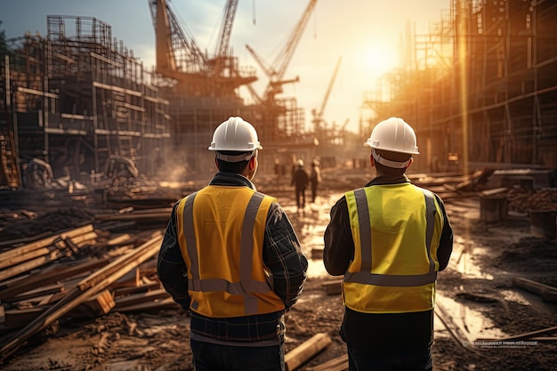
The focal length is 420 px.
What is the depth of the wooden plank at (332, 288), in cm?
669.1
